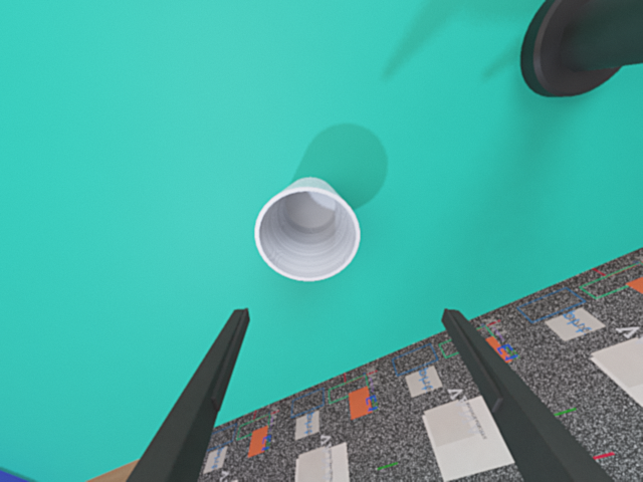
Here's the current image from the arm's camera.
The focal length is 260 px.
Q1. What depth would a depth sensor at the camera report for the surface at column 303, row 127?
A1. 262 mm.

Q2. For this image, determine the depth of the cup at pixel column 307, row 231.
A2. 303 mm.

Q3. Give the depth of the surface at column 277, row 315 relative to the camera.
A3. 378 mm.

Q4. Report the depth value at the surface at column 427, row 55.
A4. 236 mm.

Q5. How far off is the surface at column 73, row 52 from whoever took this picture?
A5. 232 mm.

